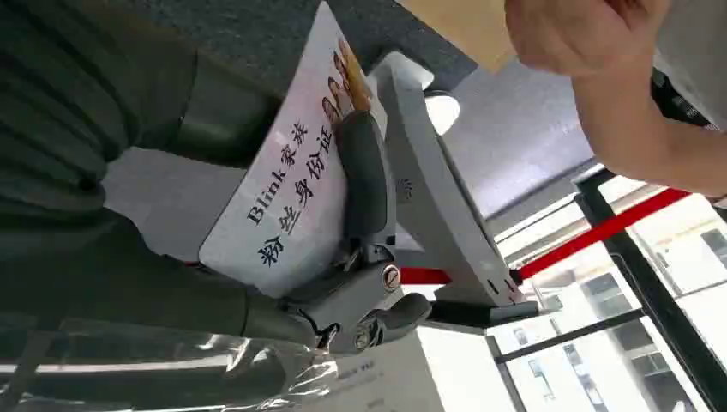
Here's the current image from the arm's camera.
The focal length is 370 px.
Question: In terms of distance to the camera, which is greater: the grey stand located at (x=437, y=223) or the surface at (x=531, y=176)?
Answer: surface at (x=531, y=176)

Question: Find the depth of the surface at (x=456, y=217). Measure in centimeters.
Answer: 120.2

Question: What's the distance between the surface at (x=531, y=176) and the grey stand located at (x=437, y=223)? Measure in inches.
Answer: 81.2

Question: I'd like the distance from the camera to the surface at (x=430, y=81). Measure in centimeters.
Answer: 154.5

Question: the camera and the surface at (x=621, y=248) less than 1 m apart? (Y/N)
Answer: N

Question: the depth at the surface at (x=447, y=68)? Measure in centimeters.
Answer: 155.3

